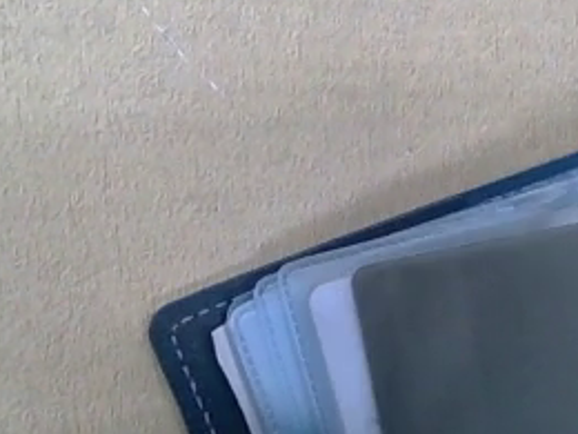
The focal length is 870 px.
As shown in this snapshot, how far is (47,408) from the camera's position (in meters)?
0.138

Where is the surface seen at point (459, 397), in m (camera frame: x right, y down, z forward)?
(0.029, 0.030, 0.142)

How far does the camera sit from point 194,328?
143mm

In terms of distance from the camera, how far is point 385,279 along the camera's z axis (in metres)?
0.140

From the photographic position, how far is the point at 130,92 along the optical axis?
14.1 cm

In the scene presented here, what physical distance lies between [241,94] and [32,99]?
0.032 m

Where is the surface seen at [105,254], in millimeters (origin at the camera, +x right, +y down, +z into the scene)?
(-29, 6, 141)

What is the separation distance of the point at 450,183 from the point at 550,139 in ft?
0.077

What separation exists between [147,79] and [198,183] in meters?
0.018

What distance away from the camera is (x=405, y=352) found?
0.142 metres

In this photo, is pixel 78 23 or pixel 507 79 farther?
pixel 507 79

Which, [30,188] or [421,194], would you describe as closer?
[30,188]

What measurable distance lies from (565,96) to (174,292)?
0.274 ft

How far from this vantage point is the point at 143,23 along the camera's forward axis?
0.142 m

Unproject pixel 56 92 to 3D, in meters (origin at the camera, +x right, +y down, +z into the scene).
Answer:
(-0.034, -0.018, 0.138)

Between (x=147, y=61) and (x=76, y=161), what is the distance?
0.019 metres

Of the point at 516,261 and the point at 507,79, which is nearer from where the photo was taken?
the point at 516,261

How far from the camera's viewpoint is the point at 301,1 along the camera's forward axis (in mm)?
150

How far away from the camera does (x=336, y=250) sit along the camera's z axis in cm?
14.9

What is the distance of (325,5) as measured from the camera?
0.151 metres

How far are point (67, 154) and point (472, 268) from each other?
0.066 m
